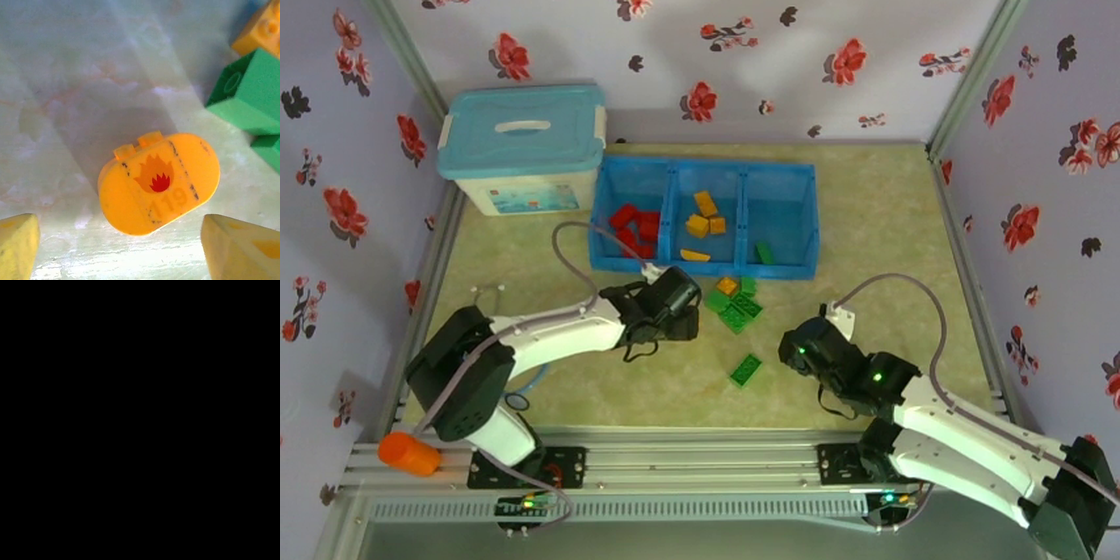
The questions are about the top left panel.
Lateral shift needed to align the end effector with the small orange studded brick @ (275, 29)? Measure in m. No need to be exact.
right: 0.09 m
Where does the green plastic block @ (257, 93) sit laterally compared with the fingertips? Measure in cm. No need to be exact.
right: 7 cm
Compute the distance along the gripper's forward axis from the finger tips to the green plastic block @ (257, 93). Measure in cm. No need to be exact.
around 5 cm
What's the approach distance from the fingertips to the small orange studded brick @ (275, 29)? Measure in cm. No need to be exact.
around 8 cm
